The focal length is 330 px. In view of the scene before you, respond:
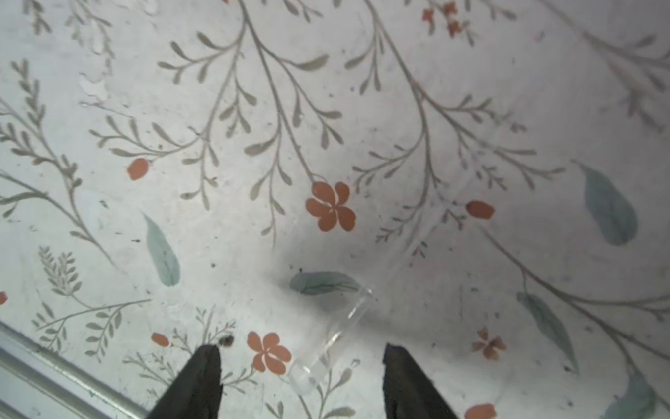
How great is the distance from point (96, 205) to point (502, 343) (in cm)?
16.3

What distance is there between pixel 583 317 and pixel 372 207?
7.4 cm

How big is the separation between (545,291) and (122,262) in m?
0.159

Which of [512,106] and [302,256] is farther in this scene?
[302,256]

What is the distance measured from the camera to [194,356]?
8.6cm

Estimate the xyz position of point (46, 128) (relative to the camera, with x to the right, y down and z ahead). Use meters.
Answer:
(-0.121, -0.031, 0.125)

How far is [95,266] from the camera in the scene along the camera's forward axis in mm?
139

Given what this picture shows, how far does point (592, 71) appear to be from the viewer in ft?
0.328

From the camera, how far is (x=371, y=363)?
0.133 metres

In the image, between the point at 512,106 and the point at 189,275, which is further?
the point at 189,275

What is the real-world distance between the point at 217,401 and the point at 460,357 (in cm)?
8.3

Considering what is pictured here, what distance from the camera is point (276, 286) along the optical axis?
0.130 metres

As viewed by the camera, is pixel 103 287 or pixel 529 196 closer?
pixel 529 196

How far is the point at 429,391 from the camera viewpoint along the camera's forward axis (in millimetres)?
81

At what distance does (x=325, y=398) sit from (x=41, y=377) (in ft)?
0.467

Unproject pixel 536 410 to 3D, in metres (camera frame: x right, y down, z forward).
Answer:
(0.068, 0.064, 0.130)

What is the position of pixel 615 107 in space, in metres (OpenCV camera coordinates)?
(0.079, -0.028, 0.102)

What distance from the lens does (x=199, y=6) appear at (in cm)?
10.6

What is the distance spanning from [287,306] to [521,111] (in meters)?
0.101

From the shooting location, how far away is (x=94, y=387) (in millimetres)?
157

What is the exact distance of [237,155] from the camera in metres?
0.118
